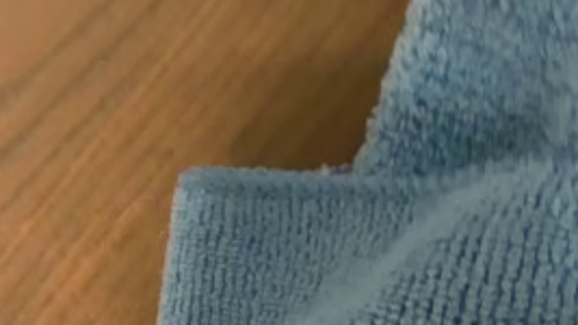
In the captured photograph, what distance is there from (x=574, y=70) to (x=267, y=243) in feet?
0.193

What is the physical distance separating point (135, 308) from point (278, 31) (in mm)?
71

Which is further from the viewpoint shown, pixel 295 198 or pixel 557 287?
pixel 295 198

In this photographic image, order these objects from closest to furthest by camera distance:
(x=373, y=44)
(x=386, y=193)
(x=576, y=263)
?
(x=576, y=263) → (x=386, y=193) → (x=373, y=44)

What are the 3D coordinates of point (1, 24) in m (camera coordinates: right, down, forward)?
(-0.081, -0.039, 0.216)

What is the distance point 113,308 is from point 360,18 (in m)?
0.087

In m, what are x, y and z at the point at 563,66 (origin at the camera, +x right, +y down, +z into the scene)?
(0.043, -0.015, 0.105)

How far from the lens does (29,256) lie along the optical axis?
18.7 cm

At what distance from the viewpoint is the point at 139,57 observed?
0.605 feet

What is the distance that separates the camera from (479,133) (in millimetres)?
112

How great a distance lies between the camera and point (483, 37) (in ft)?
0.371

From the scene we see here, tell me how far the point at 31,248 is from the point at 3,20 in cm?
7.1

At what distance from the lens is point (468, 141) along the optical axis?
0.113 m

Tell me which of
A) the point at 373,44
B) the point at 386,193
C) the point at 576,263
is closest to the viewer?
the point at 576,263

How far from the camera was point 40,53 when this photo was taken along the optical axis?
20.4 cm

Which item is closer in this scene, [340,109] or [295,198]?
[295,198]

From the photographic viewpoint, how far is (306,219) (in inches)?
4.79

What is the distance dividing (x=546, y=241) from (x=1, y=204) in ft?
0.506

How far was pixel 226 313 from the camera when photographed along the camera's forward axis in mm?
125

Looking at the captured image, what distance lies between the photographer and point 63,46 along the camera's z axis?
0.656ft

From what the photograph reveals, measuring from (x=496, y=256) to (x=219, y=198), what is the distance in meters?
0.058

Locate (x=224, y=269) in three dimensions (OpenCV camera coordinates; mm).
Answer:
(-11, 19, 127)
